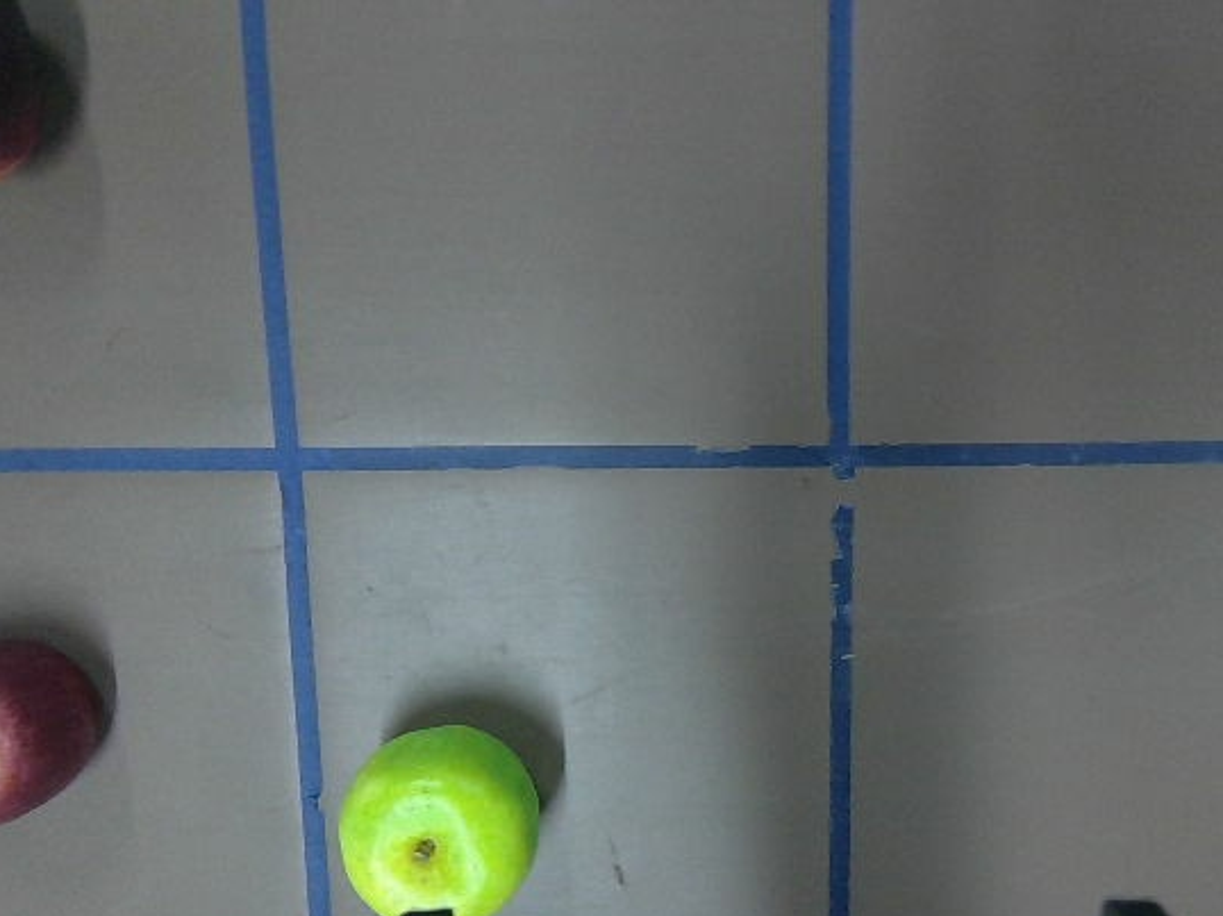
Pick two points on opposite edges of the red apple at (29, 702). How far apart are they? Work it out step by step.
Actual size ≈ 7.3 cm
Edges: (29, 642), (29, 810)
Apparent size = 810 - 642 = 168 px
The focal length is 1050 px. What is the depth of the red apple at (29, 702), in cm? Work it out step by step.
Depth = focal length · actual size / apparent size = 1050 · 7.3 / 168 = 45.6 cm
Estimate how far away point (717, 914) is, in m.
0.49
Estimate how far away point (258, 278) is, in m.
0.44
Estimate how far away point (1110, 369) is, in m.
0.46
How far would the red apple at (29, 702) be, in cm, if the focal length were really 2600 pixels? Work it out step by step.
Depth = focal length · actual size / apparent size = 2600 · 7.3 / 168 = 113.0 cm
